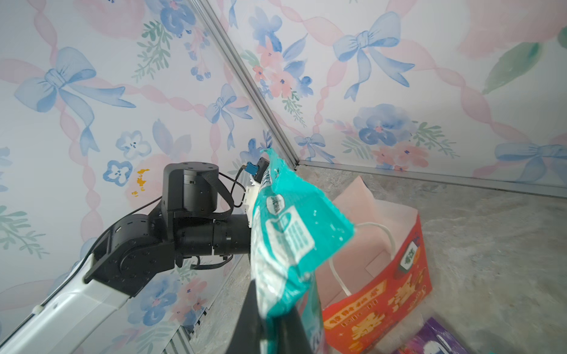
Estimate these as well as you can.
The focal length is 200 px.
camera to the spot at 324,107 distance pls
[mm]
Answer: 650
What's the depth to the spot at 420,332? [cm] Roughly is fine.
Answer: 39
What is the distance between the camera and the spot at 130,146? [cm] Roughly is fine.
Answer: 50
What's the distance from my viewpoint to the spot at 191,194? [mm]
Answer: 258
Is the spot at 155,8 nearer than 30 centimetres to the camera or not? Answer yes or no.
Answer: no
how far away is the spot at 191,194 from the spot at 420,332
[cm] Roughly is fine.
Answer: 47
